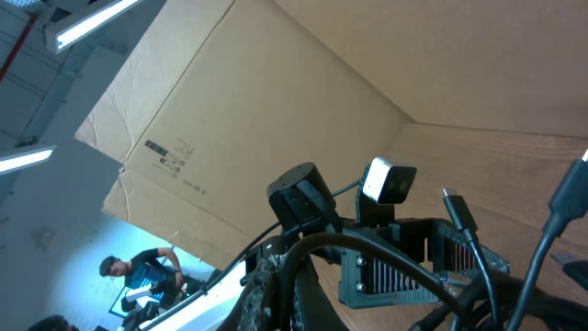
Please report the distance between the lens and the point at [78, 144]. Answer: ~3335 mm.
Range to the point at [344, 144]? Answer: ~980 mm.
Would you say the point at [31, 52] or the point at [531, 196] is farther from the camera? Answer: The point at [31, 52].
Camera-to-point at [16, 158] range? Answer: ~2844 mm.
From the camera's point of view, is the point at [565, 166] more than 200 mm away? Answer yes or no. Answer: Yes.
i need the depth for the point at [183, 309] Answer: ~373 mm.
